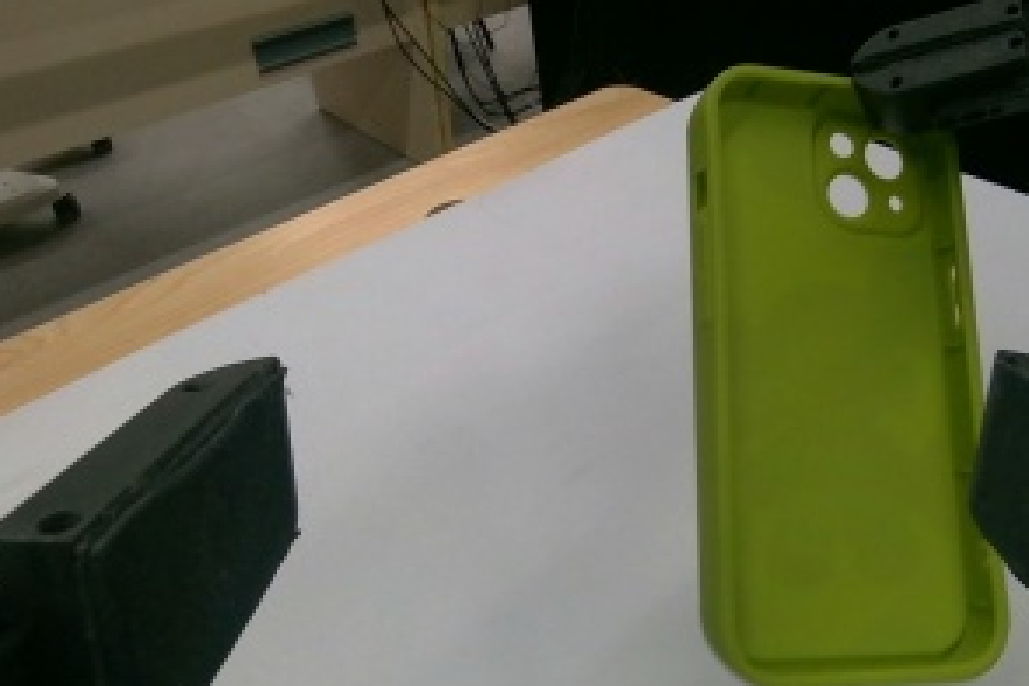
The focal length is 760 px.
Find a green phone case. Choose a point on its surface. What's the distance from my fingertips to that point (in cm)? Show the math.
Where the fingertips would meet: at (619, 392), depth ≈ 11.4 cm
Green phone case: at (855, 582), depth ≈ 18.4 cm
Forward = object depth − fingertip depth = 18.4 − 11.4 = 7.0 cm
Right of the fingertips ≈ 6.3 cm
Down from the fingertips ≈ 5.1 cm
Distance = √(forward² + right² + down²) = √(7.0² + 6.3² + 5.1²) = 10.7 cm
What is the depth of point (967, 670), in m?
0.179
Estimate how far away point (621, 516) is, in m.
0.306
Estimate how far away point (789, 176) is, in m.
0.205
